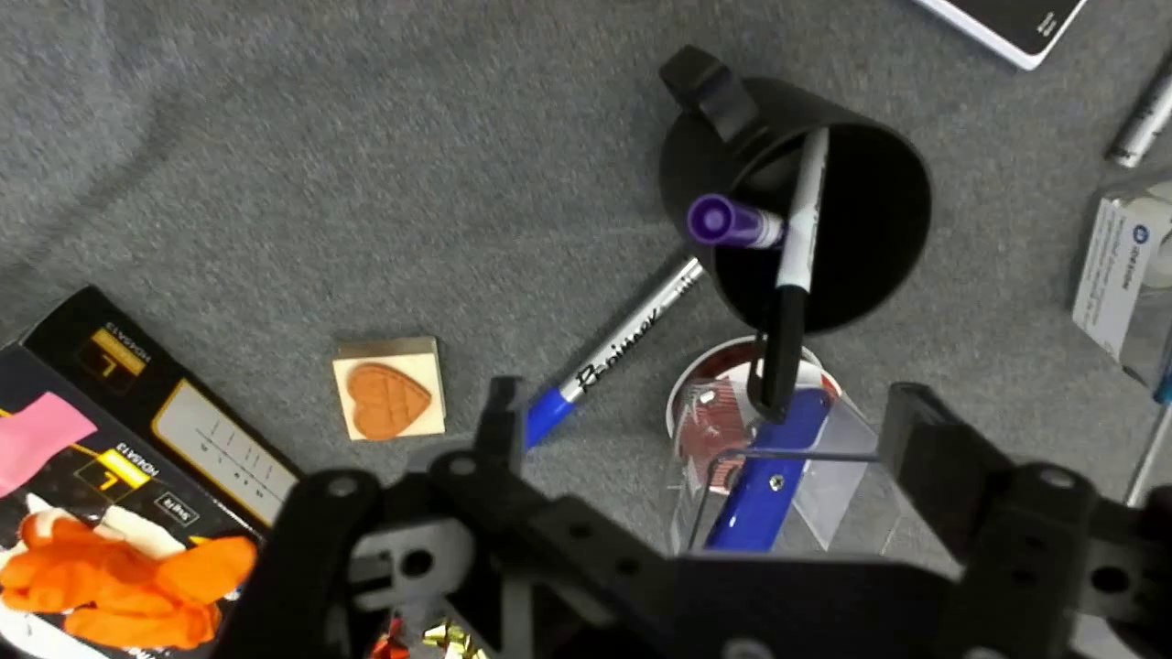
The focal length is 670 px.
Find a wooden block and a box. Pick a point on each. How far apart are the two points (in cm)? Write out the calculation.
Wooden block: at (385, 369), depth ≈ 34.9 cm
Box: at (177, 463), depth ≈ 32.3 cm
Offset across the image ≈ 10.2 cm
Depth offset = 34.9 - 32.3 = 2.6 cm
Total distance = sqrt(offset across the image^2 + depth offset^2) = sqrt(10.2^2 + 2.6^2) = 10.5 cm
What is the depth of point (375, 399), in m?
0.356
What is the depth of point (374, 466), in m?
0.408
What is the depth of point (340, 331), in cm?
35.8
